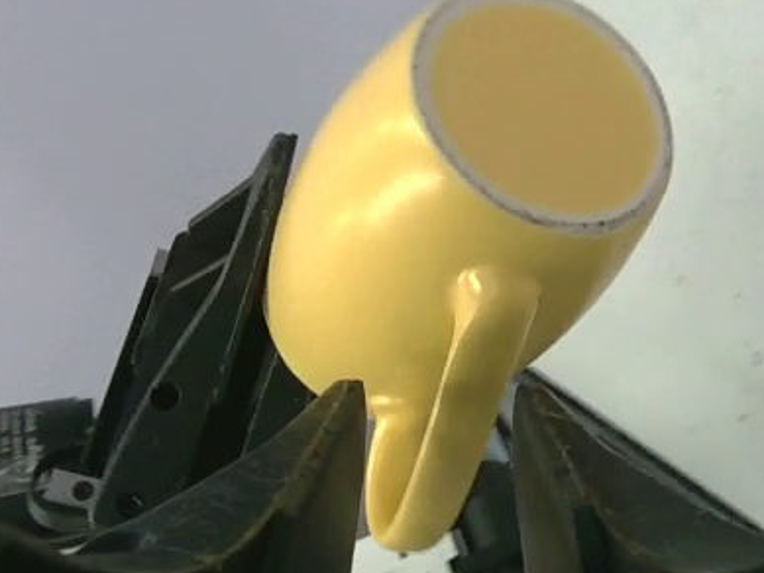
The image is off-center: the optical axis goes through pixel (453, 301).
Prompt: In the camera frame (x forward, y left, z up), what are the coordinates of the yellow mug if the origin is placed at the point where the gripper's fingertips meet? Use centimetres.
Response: (-1.1, -0.8, 4.0)

